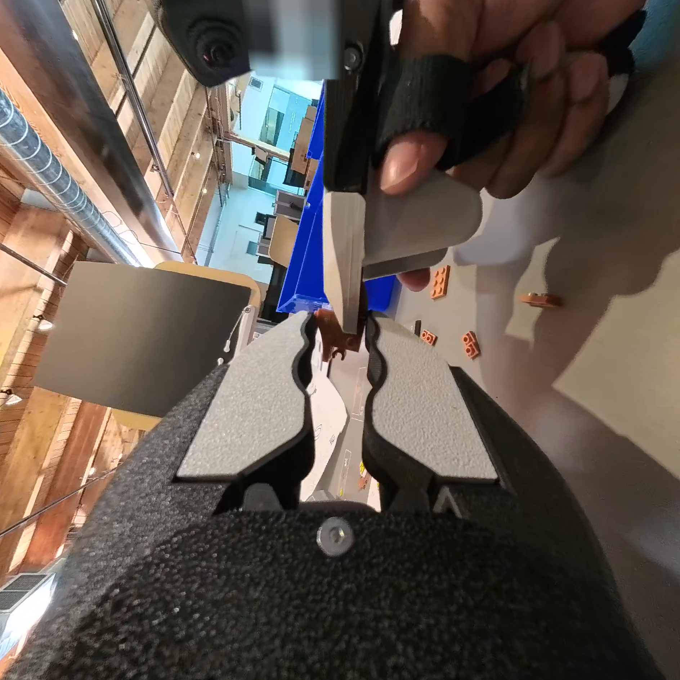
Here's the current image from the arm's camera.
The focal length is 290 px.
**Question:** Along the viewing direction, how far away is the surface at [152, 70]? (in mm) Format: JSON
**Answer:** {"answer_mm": 4302}

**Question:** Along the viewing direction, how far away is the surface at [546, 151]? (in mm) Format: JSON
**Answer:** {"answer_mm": 122}

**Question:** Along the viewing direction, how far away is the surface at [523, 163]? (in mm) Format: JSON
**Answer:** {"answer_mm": 125}

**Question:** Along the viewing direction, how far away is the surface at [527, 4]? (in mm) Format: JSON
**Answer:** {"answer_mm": 95}

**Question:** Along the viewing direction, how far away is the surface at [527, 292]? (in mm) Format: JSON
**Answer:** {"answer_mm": 152}

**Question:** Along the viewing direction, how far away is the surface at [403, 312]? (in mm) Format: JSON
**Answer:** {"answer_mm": 283}

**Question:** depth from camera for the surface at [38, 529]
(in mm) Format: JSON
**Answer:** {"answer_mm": 3911}

